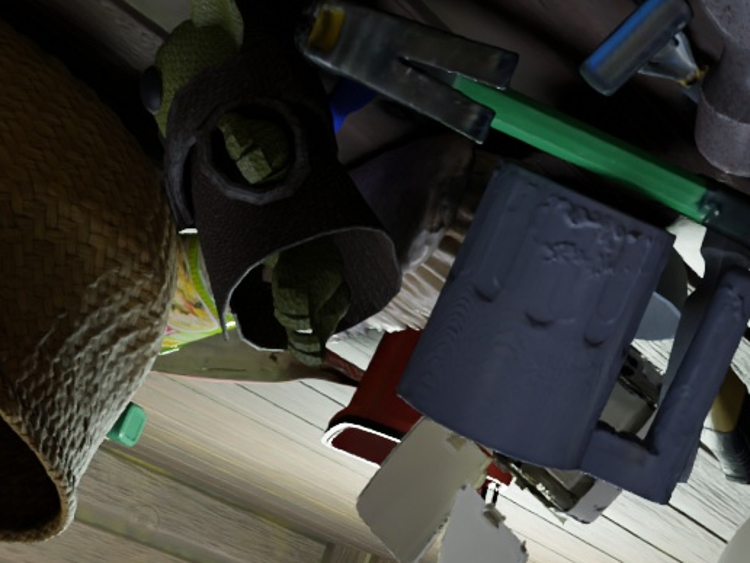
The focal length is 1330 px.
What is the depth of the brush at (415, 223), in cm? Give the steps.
Edge pixels: (284, 342), (486, 150)
Real span across the view ~ 14.4 cm
Span in pixels = sqrt((486 - 284)**2 + (342 - 150)**2) = 279 px
Distance from the camera = focal length * real span / span in pixels = 1330 * 14.4 / 279 = 68.6 cm
